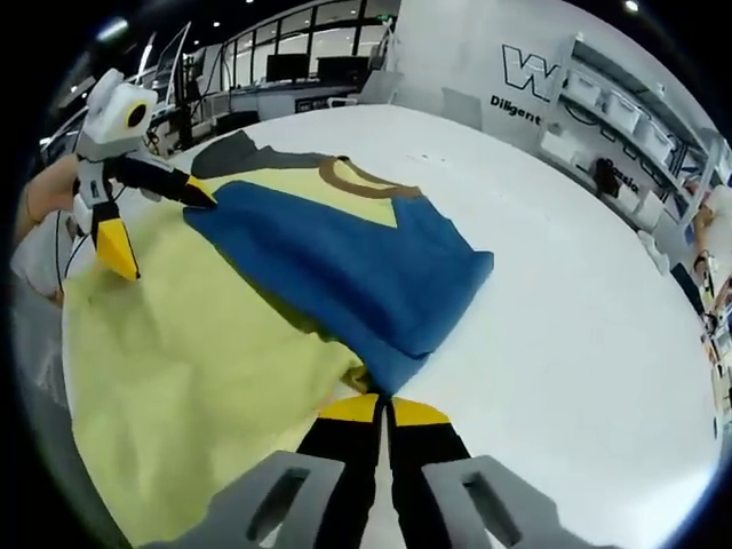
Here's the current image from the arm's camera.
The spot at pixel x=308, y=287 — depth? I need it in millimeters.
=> Maybe 155 millimeters.
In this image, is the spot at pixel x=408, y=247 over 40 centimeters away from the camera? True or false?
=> False.
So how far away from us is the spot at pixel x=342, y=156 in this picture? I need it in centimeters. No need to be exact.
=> Maybe 31 centimeters.
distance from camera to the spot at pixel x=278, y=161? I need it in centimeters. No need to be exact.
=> 29 centimeters.
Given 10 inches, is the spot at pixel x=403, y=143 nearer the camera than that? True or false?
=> False.
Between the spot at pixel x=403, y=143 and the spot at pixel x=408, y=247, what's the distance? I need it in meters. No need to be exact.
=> approx 0.33 meters
